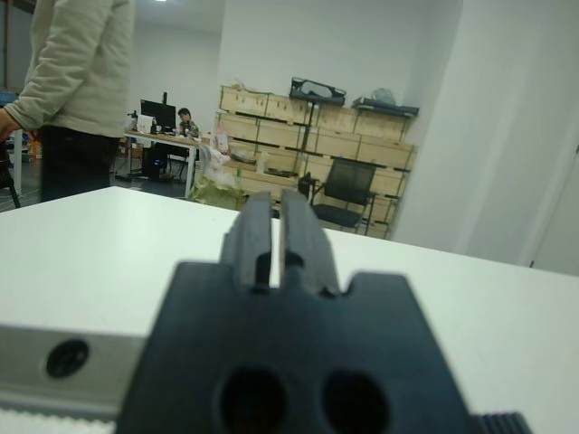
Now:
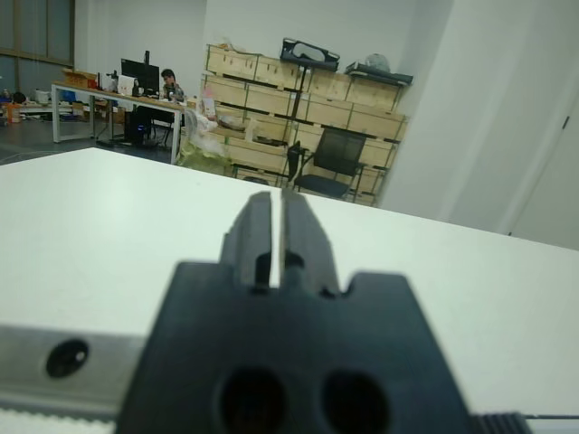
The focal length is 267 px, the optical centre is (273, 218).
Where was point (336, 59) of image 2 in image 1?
[343, 94]
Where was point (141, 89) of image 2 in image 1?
[159, 127]
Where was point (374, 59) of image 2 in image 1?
[380, 93]
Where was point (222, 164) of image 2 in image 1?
[234, 195]
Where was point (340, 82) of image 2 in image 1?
[348, 116]
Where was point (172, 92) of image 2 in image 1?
[187, 129]
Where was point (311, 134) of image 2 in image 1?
[321, 165]
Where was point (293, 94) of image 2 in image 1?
[302, 128]
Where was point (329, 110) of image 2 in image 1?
[338, 142]
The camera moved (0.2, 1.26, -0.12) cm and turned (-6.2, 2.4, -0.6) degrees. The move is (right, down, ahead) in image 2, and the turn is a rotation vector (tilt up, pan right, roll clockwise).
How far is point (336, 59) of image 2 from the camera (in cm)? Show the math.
Same point in image 1: (343, 94)
Lens distortion: small
Corrected for the turn = (343, 94) rotated by (6.2, -2.4, 0.6) degrees = (336, 59)
Shift in x = 336 − 336 = 0 px, too small to triangulate
Depth by eye ≈ 292.2 cm
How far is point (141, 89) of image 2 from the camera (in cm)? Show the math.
Same point in image 1: (159, 127)
Lens distortion: small
Corrected for the turn = (159, 127) rotated by (6.2, -2.4, 0.6) degrees = (141, 90)
Shift in y = 90 − 89 = 1 px, too small to triangulate
Depth by eye ≈ 334.5 cm
